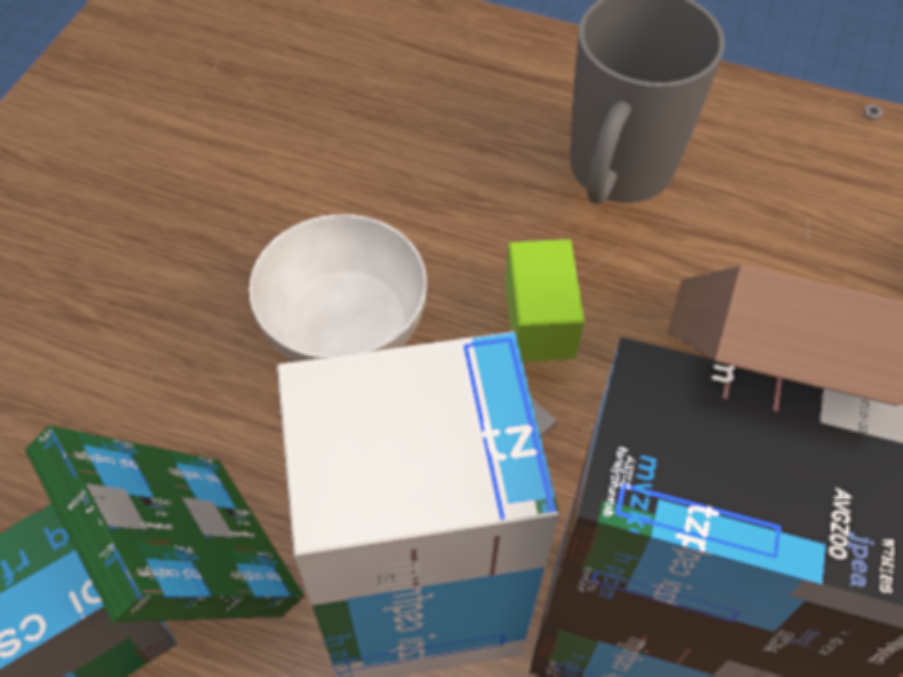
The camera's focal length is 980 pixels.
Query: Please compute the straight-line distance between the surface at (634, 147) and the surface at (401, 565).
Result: roughly 31.5cm
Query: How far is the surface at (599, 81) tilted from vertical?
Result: roughly 1 degree
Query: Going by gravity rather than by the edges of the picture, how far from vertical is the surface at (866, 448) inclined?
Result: roughly 90 degrees
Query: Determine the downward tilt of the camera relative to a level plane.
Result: roughly 57 degrees
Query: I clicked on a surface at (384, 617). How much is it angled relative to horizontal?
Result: roughly 90 degrees
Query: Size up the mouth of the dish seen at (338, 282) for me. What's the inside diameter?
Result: roughly 9.1cm
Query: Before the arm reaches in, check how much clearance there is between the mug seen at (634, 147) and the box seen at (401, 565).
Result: roughly 18.0cm
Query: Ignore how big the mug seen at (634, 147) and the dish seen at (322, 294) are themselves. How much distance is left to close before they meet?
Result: roughly 10.2cm
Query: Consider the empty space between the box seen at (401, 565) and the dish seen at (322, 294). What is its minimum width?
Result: roughly 8.0cm
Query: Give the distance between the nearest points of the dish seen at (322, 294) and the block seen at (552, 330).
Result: roughly 4.6cm
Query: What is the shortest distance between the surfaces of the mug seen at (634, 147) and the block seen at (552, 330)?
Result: roughly 3.1cm
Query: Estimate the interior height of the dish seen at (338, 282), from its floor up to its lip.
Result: roughly 3.5cm
